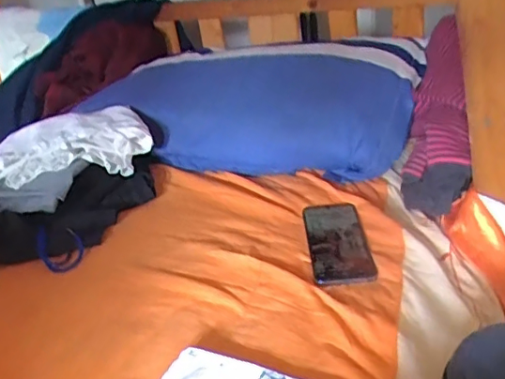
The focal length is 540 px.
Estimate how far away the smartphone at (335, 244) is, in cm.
71.3
